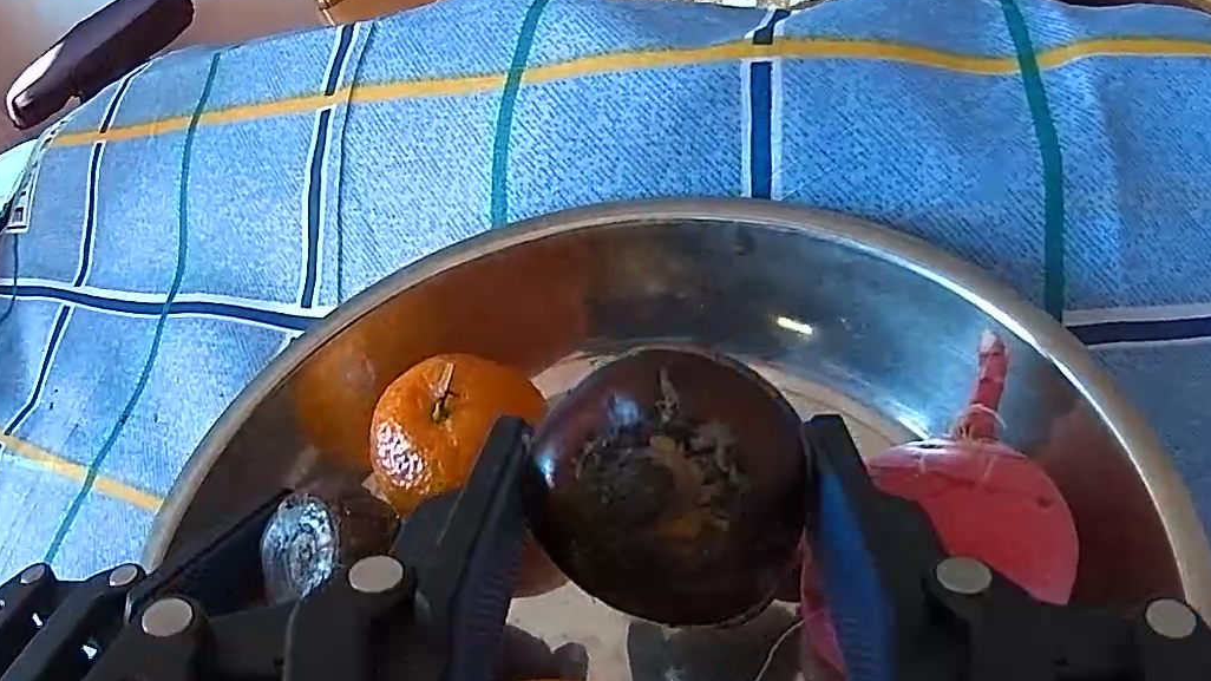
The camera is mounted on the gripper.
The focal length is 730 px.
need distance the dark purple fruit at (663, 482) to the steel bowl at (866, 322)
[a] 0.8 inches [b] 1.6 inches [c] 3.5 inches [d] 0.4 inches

c

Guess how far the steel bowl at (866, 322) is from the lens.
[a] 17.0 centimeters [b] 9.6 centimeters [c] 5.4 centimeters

a

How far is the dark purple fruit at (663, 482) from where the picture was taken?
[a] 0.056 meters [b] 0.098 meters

b

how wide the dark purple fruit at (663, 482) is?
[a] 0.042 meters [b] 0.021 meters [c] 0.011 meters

a

